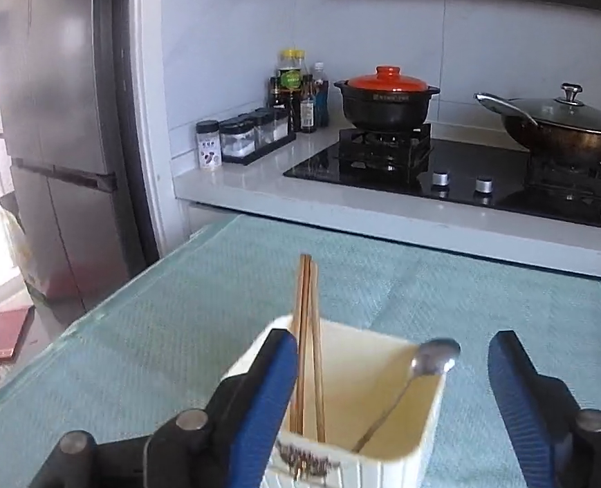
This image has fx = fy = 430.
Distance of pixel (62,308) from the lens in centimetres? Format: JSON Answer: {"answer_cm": 162.2}
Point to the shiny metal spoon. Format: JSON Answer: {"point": [437, 355]}
